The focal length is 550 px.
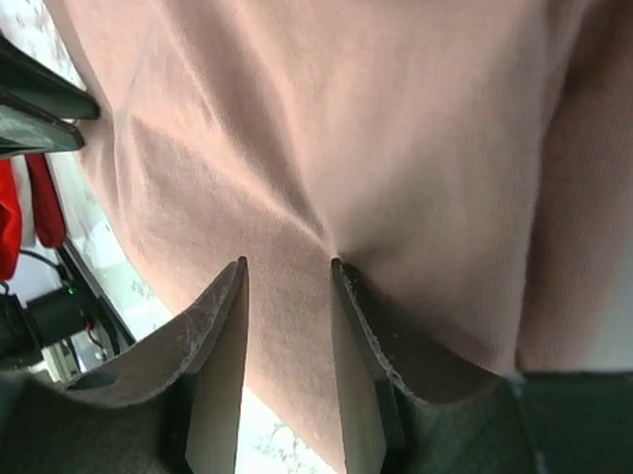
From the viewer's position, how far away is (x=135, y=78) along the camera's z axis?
20.1cm

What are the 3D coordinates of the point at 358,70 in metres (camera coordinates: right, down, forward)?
(0.009, -0.036, 0.115)

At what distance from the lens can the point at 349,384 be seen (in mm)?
102

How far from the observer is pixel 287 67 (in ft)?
0.433

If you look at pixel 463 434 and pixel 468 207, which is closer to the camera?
pixel 463 434

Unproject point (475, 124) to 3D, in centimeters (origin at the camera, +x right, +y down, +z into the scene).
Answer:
(2.9, -2.0, 9.8)

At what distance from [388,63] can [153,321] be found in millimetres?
370

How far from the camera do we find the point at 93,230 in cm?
50.0

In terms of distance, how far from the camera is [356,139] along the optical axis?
12.3 centimetres

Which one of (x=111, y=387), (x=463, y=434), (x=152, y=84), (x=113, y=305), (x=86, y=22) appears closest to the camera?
(x=463, y=434)

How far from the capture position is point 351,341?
0.099 meters

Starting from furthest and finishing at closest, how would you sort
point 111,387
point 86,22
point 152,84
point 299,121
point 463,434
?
point 86,22, point 152,84, point 299,121, point 111,387, point 463,434

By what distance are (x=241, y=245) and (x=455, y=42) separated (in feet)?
0.361

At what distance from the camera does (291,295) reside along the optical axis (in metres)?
0.176

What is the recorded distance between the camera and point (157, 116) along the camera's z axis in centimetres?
19.5

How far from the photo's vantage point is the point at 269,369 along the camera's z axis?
19.6 centimetres

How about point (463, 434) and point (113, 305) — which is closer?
point (463, 434)

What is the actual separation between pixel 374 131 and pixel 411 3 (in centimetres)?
2.8

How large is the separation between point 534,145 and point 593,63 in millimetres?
16

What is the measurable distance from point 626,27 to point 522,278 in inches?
2.00

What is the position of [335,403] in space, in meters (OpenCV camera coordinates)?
(0.006, 0.054, 0.180)

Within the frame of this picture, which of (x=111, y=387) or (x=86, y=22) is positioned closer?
(x=111, y=387)
